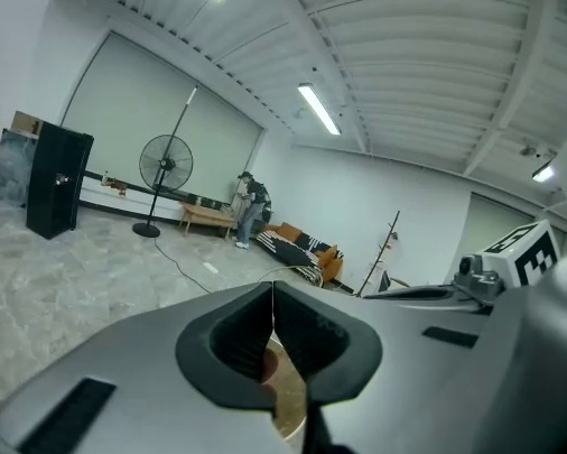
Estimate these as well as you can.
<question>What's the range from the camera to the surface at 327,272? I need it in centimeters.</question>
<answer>305.7 cm</answer>
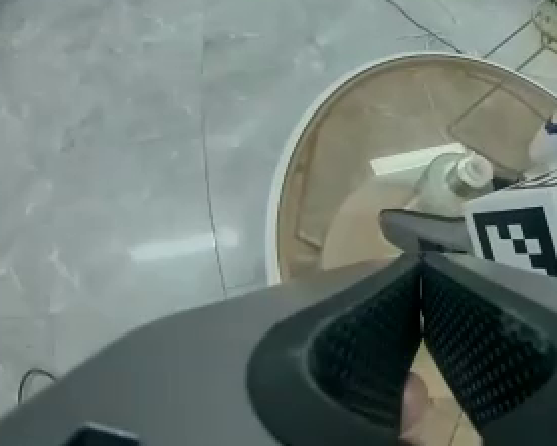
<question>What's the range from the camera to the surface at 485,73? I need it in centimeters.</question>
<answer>40.6 cm</answer>
